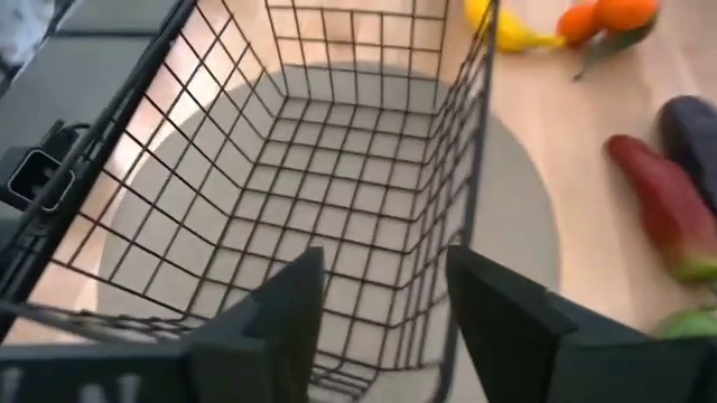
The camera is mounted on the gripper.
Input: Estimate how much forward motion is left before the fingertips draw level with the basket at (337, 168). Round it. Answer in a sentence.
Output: Projected onto the approach axis, the distance from the fingertips to the basket at (337, 168) comes to 9 inches.
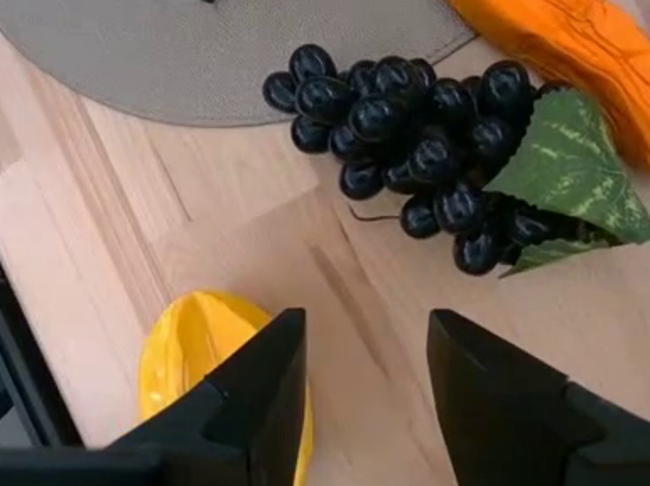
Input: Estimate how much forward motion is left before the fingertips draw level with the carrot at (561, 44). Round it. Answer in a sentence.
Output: Projected onto the approach axis, the distance from the fingertips to the carrot at (561, 44) comes to 4 inches.
